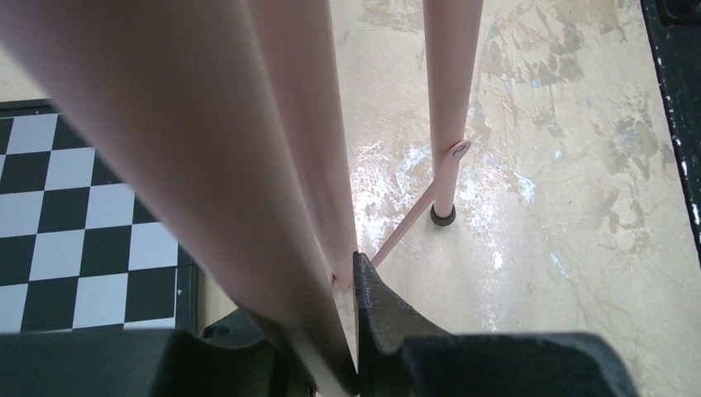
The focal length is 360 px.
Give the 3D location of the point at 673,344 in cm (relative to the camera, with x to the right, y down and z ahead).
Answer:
(24.6, 11.1, 27.2)

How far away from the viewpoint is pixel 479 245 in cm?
29.4

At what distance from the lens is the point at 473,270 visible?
0.288 metres

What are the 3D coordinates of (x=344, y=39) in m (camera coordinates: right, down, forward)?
(-0.012, -0.163, 0.355)

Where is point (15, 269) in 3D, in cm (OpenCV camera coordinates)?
(-25.3, 5.0, 26.1)

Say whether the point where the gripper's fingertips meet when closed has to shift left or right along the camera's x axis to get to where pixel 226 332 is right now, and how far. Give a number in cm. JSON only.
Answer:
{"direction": "left", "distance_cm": 1.8}

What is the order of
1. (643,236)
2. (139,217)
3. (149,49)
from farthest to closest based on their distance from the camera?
(643,236), (139,217), (149,49)

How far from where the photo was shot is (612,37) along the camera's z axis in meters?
0.362

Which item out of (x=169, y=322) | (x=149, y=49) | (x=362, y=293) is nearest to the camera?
(x=149, y=49)

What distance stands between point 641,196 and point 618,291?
3.54 inches

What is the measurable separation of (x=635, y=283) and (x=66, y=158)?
477mm

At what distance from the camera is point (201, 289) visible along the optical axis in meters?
0.276

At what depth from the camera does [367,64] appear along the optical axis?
34.7cm

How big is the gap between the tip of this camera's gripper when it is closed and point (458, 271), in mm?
169

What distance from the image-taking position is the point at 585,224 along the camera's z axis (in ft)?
0.987

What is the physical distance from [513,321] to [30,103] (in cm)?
44.3

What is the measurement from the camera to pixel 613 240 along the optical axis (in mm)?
297

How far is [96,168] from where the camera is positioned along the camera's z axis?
28.6cm

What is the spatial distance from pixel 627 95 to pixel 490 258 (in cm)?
21.9

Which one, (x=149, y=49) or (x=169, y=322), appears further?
(x=169, y=322)

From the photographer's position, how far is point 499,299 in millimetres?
281

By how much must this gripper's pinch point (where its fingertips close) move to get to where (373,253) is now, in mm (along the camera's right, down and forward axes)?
(22, 18, 142)

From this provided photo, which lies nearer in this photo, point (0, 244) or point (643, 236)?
point (0, 244)

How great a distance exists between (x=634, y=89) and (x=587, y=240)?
0.551ft

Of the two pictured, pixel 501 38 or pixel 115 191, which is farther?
pixel 501 38

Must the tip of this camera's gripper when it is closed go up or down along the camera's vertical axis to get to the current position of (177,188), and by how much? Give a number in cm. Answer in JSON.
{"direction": "up", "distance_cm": 2.6}

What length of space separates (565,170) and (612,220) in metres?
0.056
